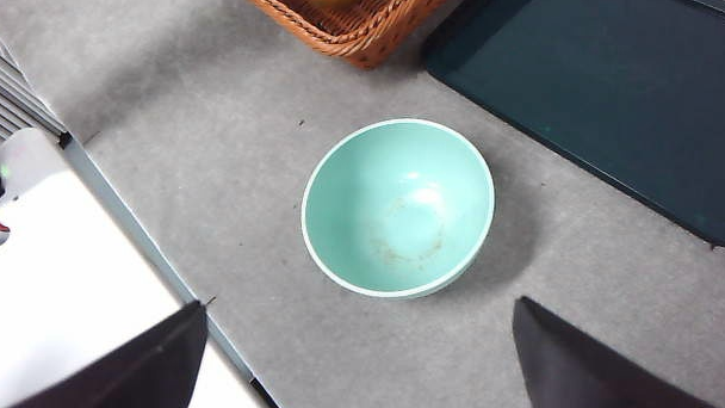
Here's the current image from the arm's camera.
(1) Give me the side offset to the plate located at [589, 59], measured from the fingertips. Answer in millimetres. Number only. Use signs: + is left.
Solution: -168
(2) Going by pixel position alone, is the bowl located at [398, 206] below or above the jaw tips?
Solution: Above
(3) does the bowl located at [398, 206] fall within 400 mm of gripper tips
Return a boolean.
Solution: True
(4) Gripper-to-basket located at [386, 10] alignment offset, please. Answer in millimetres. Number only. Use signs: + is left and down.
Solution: -19, -50
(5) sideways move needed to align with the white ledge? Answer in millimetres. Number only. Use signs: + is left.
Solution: 223
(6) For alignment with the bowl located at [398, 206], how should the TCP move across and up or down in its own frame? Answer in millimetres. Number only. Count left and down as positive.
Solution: -27, 81
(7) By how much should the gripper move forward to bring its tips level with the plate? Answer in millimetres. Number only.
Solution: 298
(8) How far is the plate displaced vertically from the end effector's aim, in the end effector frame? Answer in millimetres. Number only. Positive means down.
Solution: -16
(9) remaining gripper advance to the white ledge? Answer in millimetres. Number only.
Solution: 262
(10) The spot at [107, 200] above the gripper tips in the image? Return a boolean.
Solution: True
